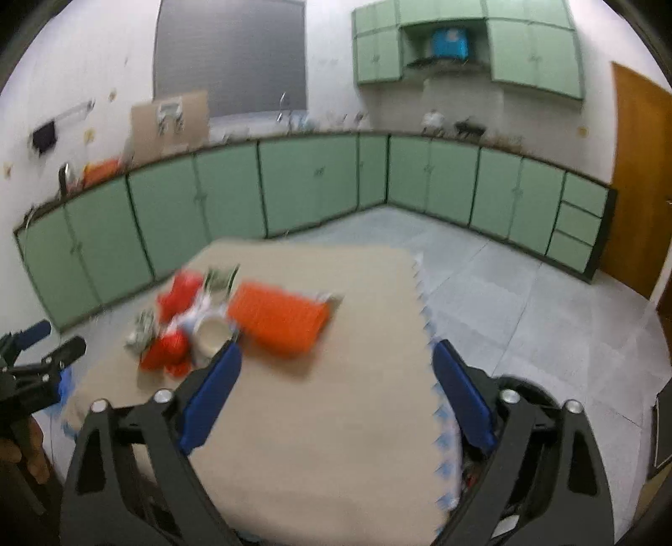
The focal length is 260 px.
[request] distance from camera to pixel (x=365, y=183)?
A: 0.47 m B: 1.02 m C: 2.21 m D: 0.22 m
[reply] C: 2.21 m
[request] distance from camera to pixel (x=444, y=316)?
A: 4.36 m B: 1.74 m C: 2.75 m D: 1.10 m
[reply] D: 1.10 m
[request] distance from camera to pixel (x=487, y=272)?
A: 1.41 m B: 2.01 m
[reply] A: 1.41 m
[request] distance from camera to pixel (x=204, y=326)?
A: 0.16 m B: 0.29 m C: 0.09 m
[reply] B: 0.29 m
